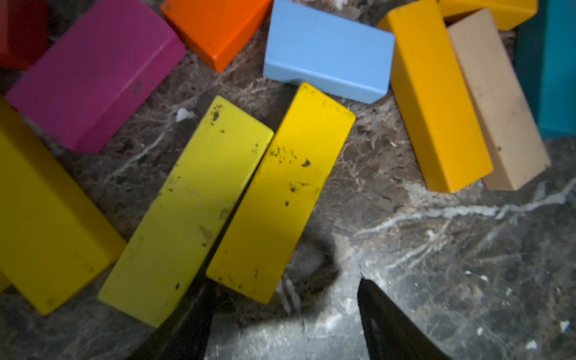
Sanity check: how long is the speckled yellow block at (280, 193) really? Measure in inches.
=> 3.6 in
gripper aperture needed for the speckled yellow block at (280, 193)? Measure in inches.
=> 1.2 in
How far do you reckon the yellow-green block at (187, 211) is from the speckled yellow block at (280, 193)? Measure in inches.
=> 1.6 in
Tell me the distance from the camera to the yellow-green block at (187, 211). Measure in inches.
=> 3.3 in
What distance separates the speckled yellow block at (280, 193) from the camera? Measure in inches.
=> 3.5 in
